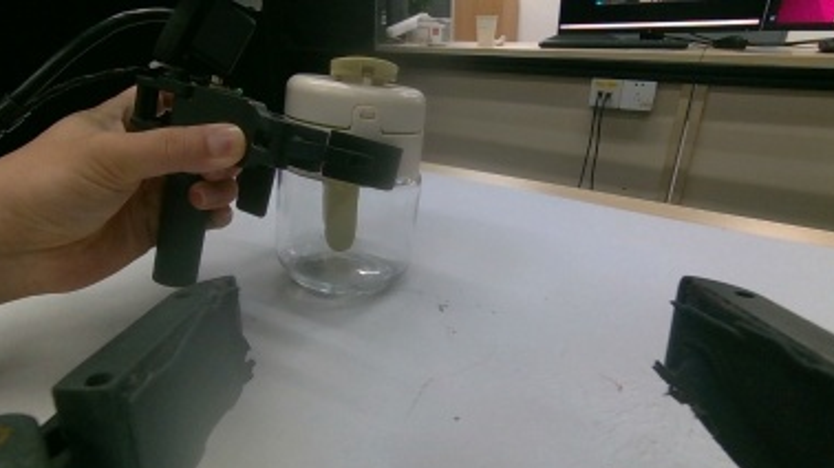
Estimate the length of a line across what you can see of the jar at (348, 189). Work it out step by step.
Real span: about 13.1 cm
Opposite edges: (338, 295), (361, 58)
Apparent span = sqrt((361 - 338)^2 + (295 - 58)^2) = 238 px
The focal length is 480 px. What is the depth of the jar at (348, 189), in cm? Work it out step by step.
Depth = focal length * real span / apparent span = 480 * 13.1 / 238 = 26.4 cm
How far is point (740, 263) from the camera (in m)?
0.32
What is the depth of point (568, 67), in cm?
141.1
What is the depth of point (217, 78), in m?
0.24
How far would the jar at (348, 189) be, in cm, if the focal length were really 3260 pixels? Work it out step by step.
Depth = focal length * real span / apparent span = 3260 * 13.1 / 238 = 179.4 cm
